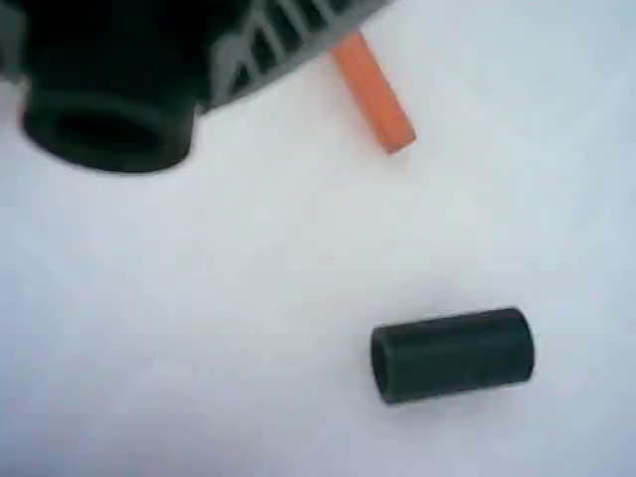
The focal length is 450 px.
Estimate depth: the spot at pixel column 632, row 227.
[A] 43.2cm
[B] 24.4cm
[B] 24.4cm
